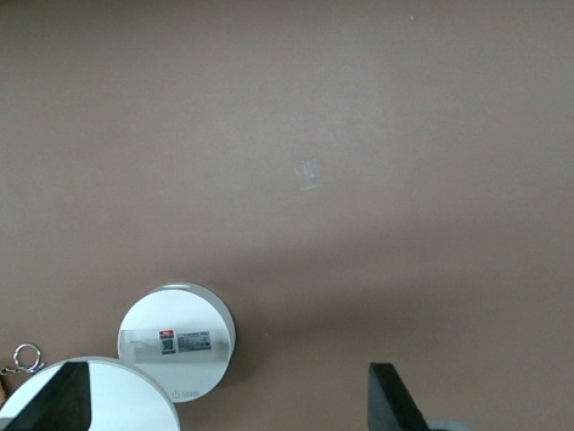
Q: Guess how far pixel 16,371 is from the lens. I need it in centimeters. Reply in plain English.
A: Pixel 16,371 lies at roughly 51.3 cm from the camera.
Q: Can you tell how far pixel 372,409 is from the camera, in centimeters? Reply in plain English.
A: The z-distance from the camera to pixel 372,409 is 14.9 cm.
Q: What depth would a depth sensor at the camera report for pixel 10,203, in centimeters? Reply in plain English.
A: The photo places pixel 10,203 at a depth of 50.1 cm.
